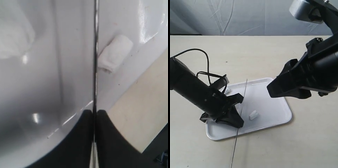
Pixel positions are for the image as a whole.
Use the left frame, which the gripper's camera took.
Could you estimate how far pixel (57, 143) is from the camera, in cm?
That's 13.5 cm.

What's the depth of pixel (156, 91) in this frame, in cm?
I'd say 24.9 cm.

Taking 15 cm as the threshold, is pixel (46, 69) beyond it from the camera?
No.

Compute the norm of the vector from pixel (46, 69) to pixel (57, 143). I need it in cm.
Just about 6.1 cm.

